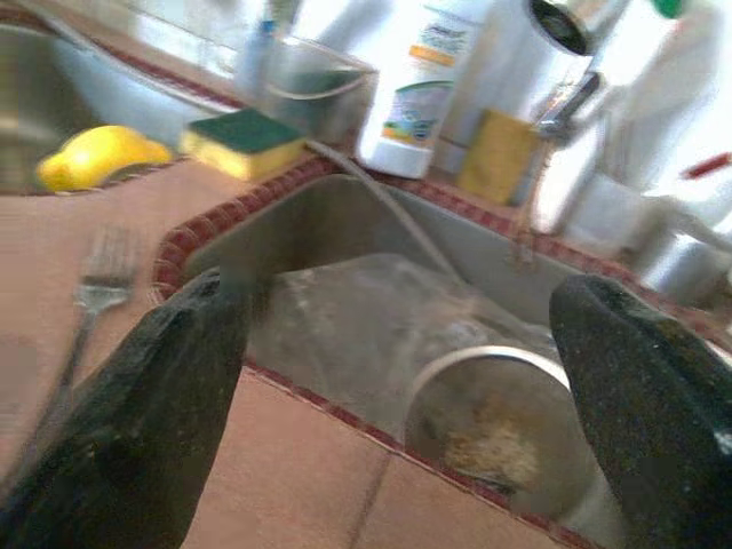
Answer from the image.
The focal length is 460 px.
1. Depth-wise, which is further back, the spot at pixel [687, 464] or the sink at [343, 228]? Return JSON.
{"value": "sink at [343, 228]"}
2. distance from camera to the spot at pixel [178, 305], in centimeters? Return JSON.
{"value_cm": 7.9}
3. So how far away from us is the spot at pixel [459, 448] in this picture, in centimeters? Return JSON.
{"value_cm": 39.9}
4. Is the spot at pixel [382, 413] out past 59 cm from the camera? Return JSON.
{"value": false}
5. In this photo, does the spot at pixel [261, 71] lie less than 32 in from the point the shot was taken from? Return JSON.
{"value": true}
